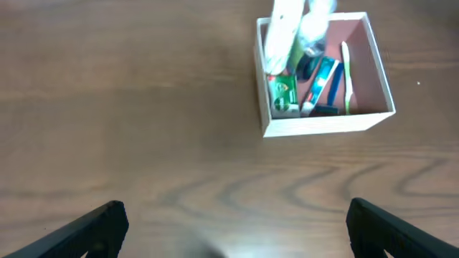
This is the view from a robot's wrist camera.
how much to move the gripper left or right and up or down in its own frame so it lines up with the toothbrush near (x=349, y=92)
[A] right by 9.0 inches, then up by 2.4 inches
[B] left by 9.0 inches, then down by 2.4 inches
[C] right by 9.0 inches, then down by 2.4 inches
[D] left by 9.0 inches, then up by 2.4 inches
C
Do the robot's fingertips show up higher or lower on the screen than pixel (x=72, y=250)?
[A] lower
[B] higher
B
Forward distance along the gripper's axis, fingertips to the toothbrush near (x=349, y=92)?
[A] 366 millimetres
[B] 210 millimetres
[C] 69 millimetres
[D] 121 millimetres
A
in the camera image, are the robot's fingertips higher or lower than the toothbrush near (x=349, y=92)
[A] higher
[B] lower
B
